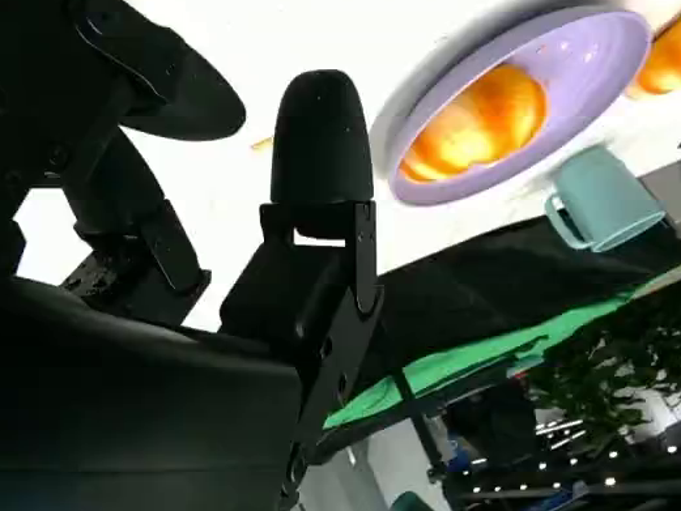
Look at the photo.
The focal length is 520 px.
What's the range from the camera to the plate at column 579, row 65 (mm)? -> 374 millimetres from the camera.
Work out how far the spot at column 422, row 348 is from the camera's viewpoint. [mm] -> 972 millimetres.
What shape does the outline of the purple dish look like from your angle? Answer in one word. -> Oval
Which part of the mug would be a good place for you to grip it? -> Its handle or the rim
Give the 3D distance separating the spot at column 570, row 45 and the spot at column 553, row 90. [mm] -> Just about 55 millimetres.
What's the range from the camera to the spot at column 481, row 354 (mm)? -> Somewhere near 1105 millimetres.
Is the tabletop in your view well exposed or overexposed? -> It is overexposed, with the surface washed out to nearly pure white.
